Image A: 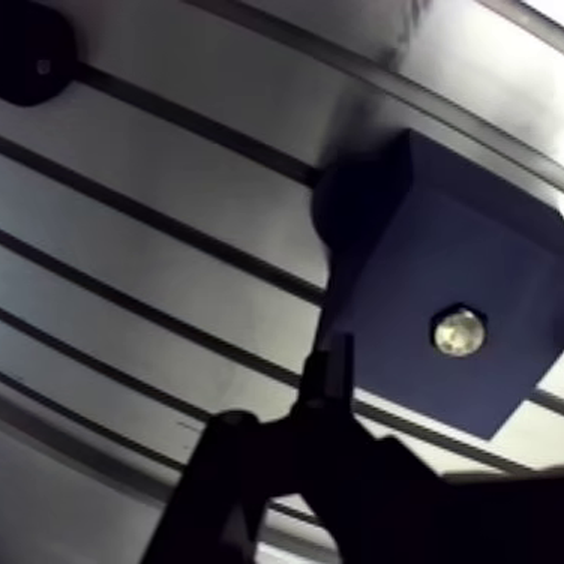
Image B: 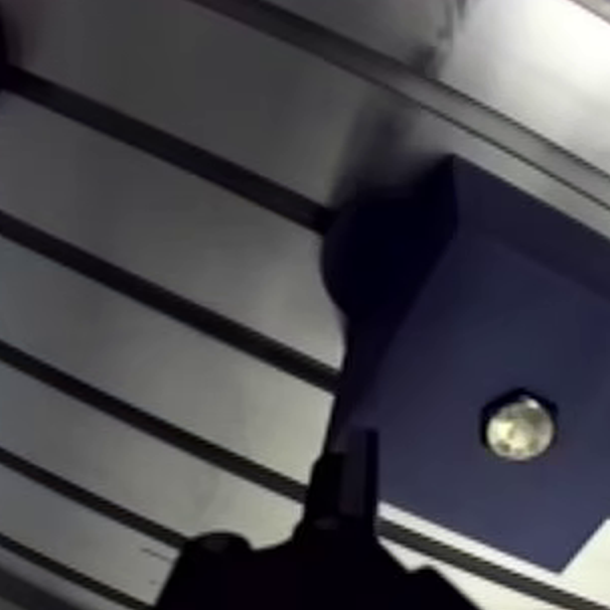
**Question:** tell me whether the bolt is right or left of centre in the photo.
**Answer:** right

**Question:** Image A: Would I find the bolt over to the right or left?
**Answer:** right

